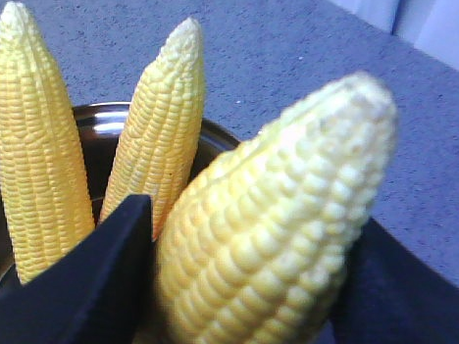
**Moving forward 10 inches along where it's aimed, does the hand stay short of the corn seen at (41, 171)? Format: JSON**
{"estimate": false}

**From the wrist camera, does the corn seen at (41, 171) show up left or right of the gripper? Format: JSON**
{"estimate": "left"}

